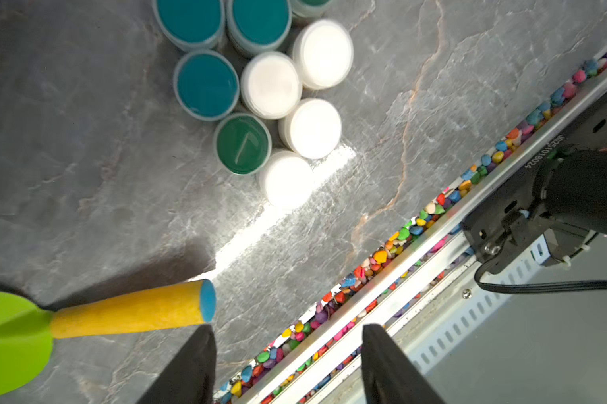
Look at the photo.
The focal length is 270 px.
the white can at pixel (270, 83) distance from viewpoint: 14.6 centimeters.
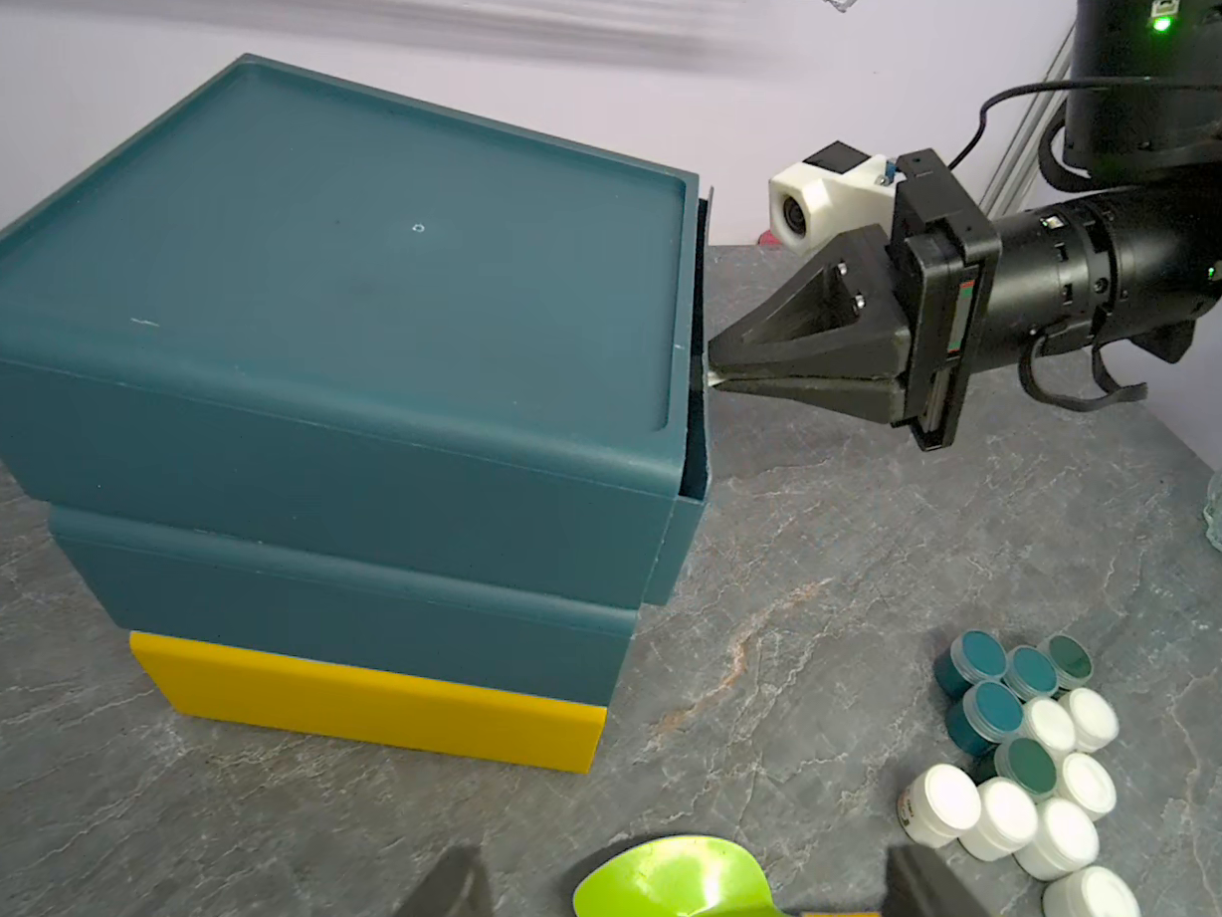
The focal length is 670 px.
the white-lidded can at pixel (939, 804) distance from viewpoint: 35.9 centimeters.
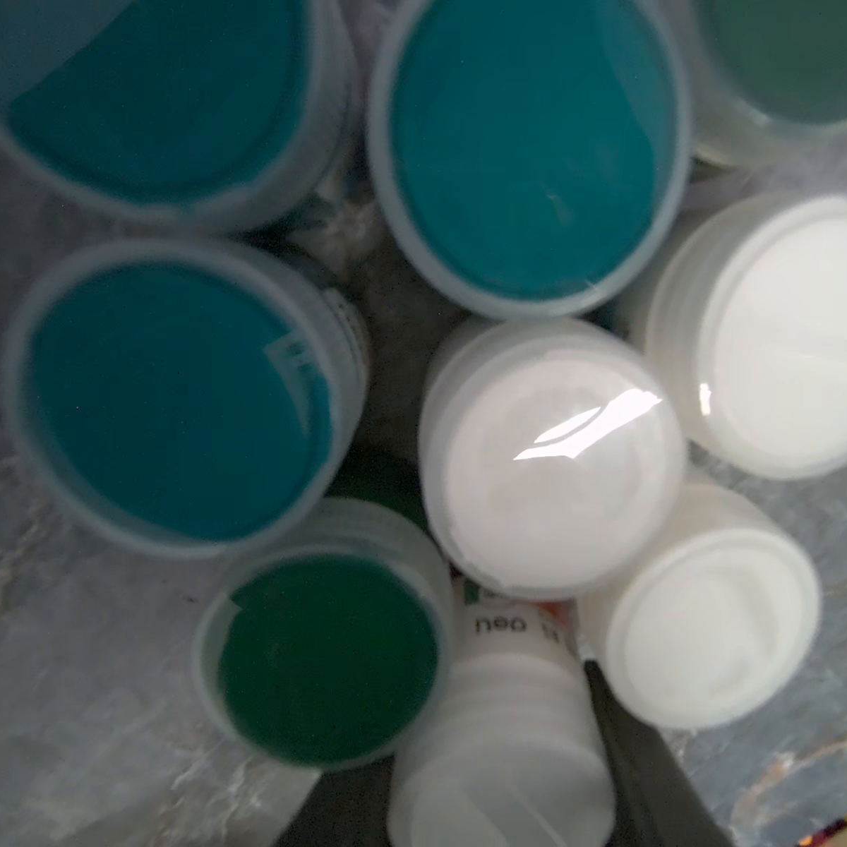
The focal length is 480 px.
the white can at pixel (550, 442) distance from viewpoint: 5.7 centimeters.
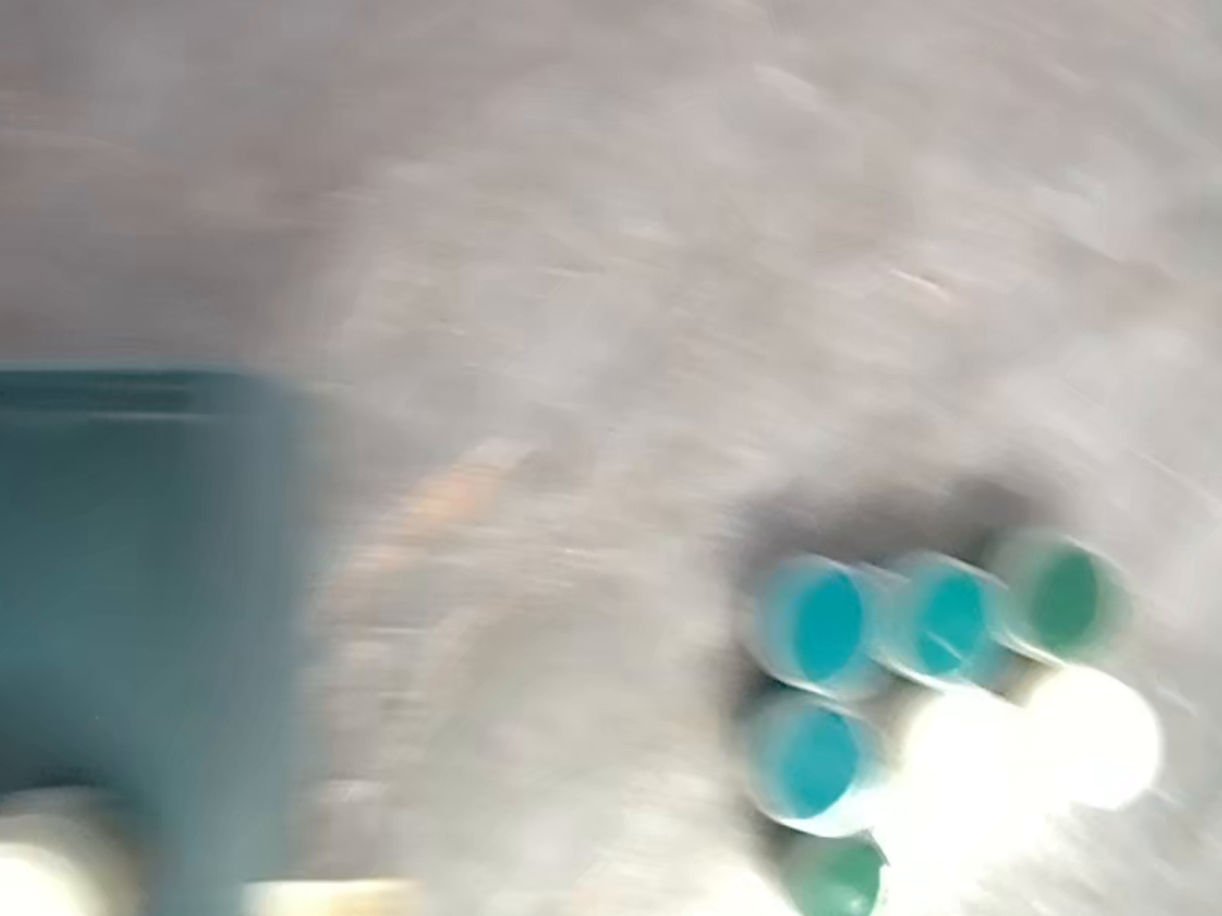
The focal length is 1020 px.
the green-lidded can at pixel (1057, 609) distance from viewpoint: 28.1 centimeters.
